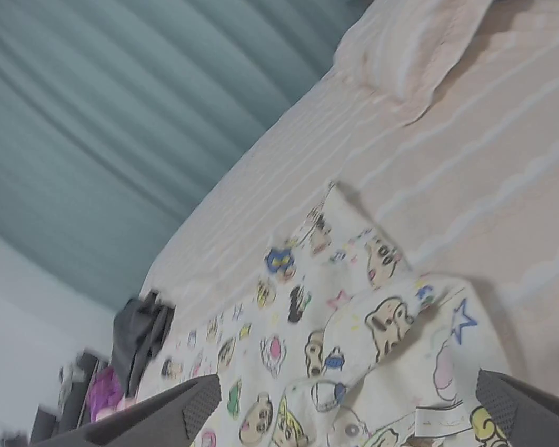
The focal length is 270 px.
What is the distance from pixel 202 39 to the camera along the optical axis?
1290 millimetres

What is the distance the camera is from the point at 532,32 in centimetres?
23.2

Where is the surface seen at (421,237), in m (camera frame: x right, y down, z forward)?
(0.124, 0.011, 0.216)

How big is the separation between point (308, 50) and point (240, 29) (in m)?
0.365

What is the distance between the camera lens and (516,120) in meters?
0.198

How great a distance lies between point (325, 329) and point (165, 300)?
79.0 cm

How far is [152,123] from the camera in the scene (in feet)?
5.074

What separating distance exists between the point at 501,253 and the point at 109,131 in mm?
1961

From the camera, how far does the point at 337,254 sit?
0.858 ft

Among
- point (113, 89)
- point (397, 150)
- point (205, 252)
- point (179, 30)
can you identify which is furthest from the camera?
point (113, 89)

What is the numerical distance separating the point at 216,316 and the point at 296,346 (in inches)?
9.99

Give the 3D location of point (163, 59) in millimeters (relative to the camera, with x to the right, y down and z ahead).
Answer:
(-654, -873, 1347)

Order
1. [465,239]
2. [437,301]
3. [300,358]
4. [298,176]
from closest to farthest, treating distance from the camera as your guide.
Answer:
1. [437,301]
2. [465,239]
3. [300,358]
4. [298,176]

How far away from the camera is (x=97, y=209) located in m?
1.865

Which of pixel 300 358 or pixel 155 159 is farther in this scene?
pixel 155 159

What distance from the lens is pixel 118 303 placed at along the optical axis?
2.414 meters

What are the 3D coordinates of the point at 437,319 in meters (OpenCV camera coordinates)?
(0.103, 0.064, 0.153)

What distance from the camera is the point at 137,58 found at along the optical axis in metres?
1.337

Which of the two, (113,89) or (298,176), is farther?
(113,89)

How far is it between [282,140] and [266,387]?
75.2cm

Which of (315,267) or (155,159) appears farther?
(155,159)

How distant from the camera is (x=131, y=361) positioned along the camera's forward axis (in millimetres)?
675

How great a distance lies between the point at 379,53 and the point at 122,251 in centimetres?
224.2
